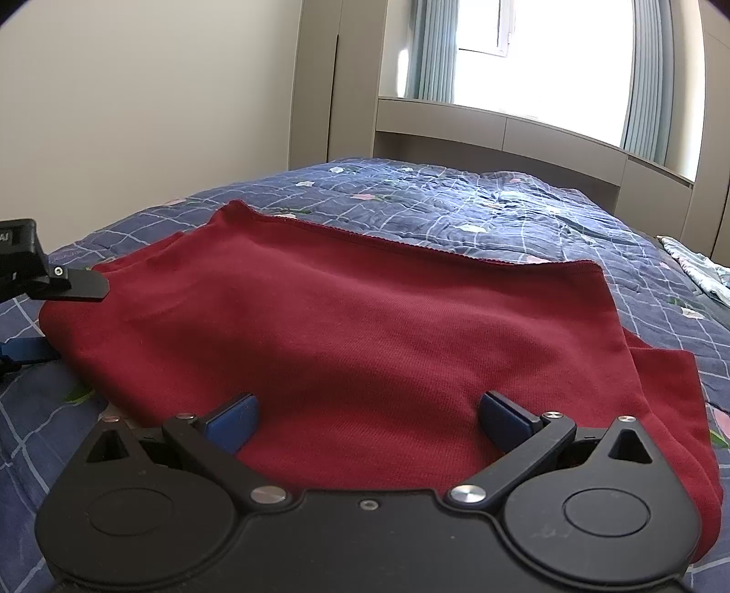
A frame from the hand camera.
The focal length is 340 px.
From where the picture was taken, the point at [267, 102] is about 157 centimeters away.
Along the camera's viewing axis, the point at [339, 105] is 168 centimeters out.
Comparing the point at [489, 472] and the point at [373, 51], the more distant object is the point at [373, 51].
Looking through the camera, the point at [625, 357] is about 18 centimeters away.
